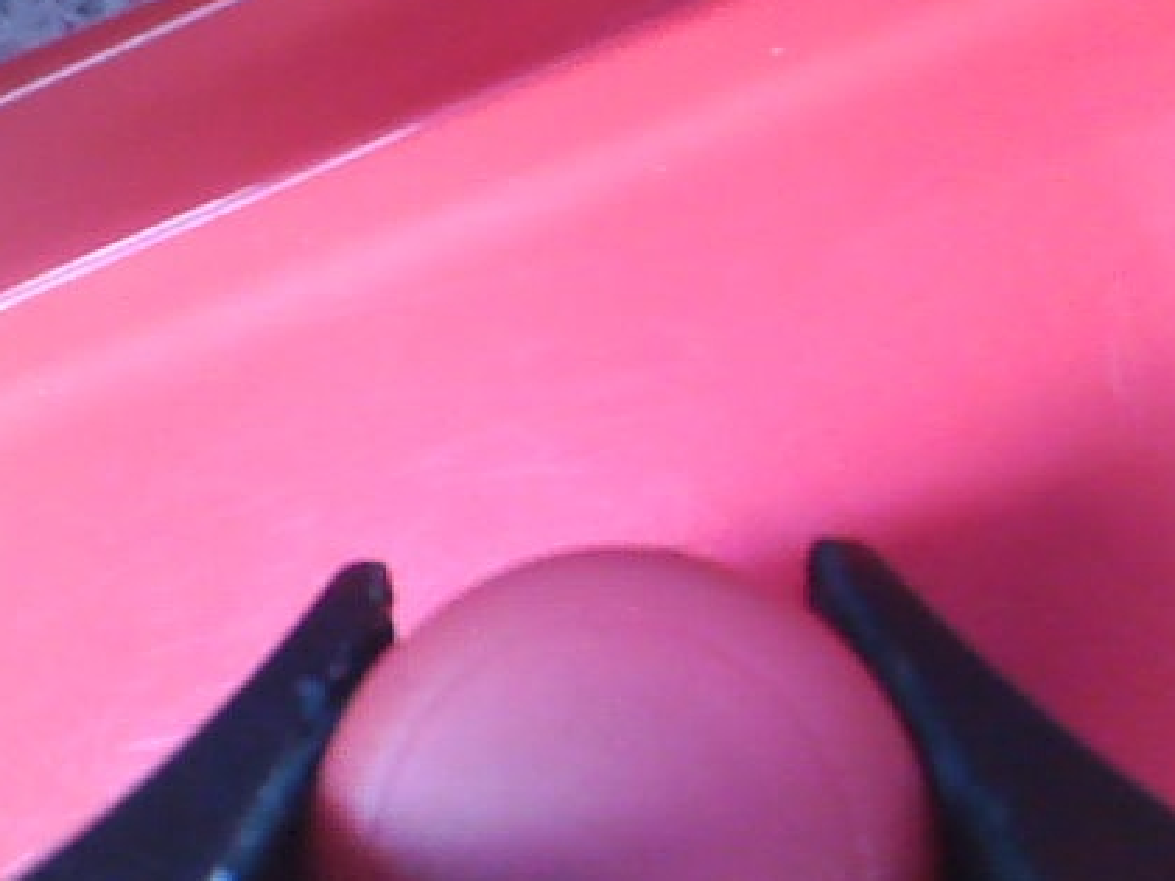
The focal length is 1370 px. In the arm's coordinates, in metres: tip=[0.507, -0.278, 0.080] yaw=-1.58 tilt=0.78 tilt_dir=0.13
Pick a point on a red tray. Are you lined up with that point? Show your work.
Red tray: pixel (1019, 230)
Spot straight below the gripper: (625, 662)
Error right in the picture: about 0.046 m
Error up in the picture: about 0.058 m
Picture right, in the arm's axes = (cos(yaw), sin(yaw)) = (cos(-1.58), sin(-1.58)) = (-0.009, -1.000)
Picture up, in the arm's axes = (-sin(yaw), cos(yaw)) = (1.000, -0.009)
Move = error right * picture right + error up * picture up = 0.046 * (-0.009, -1.000) + 0.058 * (1.000, -0.009) = (0.058, -0.047) m
Target = tip + move = (0.507, -0.278) + (0.058, -0.047) = (0.565, -0.325) m
Distance to move = sqrt(0.058^2 + (-0.047)^2) = 0.075 m
Lined up (within 0.02 m)? 0.075 >= 0.02, so no
